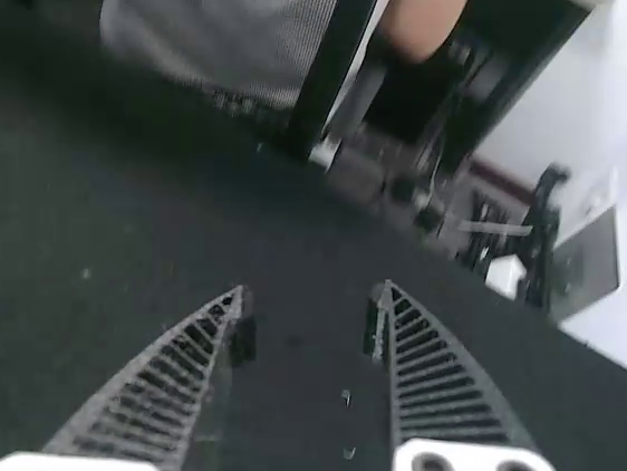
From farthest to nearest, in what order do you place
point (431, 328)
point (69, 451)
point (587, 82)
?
1. point (587, 82)
2. point (431, 328)
3. point (69, 451)

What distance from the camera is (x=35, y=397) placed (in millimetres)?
264

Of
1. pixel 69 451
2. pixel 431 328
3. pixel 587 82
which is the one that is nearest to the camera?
pixel 69 451

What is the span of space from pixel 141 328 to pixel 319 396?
118 mm

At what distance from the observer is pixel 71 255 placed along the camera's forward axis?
318mm

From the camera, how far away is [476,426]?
91 millimetres

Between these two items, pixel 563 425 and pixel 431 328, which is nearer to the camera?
pixel 431 328

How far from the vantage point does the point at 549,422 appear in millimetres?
368

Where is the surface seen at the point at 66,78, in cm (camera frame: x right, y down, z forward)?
(-19.7, -12.5, 40.5)

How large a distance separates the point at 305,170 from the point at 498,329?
206 millimetres

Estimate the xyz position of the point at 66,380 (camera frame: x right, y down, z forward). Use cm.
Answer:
(-13.5, 7.9, 27.4)

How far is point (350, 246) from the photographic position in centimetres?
40.2

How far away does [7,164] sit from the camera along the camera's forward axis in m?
0.34

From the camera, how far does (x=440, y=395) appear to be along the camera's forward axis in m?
0.10

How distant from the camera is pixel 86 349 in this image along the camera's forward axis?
0.941 feet

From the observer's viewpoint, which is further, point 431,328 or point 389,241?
point 389,241

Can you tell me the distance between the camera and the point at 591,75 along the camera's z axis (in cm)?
139.1

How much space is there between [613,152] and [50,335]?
154.8 centimetres

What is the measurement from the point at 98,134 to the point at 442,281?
0.29 m

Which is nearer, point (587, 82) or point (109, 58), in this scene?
point (109, 58)

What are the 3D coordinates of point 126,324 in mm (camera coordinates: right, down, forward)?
(-113, 54, 304)

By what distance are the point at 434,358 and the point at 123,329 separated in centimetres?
24.0

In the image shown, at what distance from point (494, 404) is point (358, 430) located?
0.781 ft
